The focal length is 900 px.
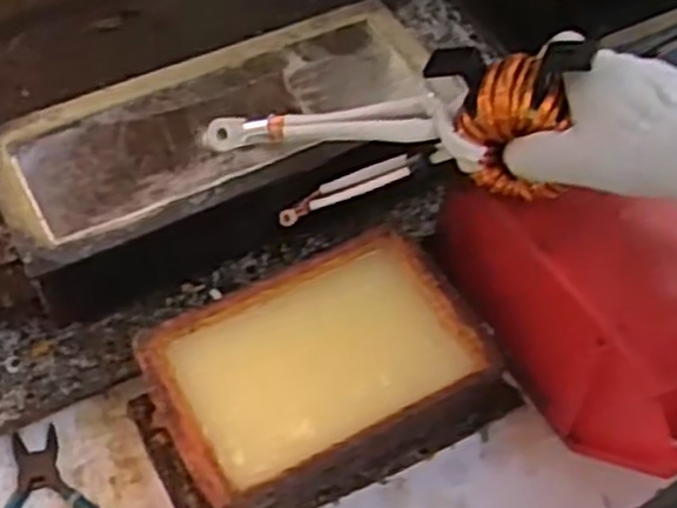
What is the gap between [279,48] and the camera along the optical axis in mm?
721

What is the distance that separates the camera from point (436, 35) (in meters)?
0.729

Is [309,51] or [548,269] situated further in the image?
[309,51]

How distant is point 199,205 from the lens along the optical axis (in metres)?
0.615

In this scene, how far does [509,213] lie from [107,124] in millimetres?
298

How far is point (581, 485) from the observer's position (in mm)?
610

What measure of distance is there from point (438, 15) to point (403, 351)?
0.984 ft

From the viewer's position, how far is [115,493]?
0.583m

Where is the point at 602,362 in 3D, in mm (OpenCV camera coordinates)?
(157, 65, 543)

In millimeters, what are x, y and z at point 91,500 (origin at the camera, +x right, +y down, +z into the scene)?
(-157, 156, 579)

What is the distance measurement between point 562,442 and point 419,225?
196 mm

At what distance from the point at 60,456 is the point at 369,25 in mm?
409

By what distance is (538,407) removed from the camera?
633 mm

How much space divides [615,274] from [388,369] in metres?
0.158

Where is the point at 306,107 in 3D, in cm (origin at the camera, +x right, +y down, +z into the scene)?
(-2.5, -11.2, 68.8)

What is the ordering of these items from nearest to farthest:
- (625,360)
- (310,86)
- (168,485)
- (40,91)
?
(625,360)
(168,485)
(310,86)
(40,91)

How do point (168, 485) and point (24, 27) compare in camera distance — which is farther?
point (24, 27)

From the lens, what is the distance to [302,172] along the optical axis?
631mm

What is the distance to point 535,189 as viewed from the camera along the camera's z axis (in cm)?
57.3

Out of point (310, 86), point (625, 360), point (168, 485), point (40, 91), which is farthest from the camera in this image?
point (40, 91)

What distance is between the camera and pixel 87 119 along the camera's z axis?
66.0 centimetres

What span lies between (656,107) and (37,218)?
0.397 meters
